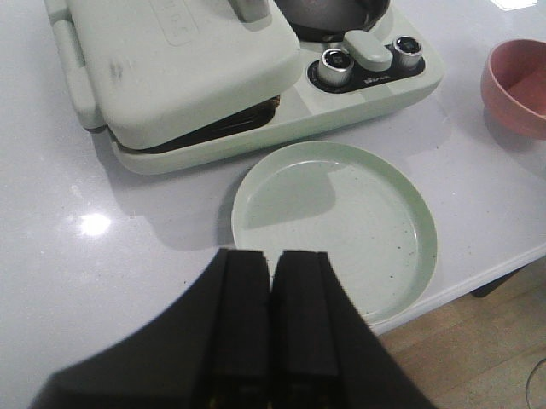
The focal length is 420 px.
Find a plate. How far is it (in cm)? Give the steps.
Location: (316, 196)
Edges: (248, 173), (432, 272)
Apparent size = sqrt((432 - 248)^2 + (272 - 173)^2) = 209 px
Actual size: about 18.5 cm
Distance = focal length * actual size / apparent size = 420 * 18.5 / 209 = 37.2 cm
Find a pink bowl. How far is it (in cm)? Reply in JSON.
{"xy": [514, 72], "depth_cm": 50.6}
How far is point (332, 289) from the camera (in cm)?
9.5
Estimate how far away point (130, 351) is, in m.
0.069
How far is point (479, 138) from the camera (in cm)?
47.8
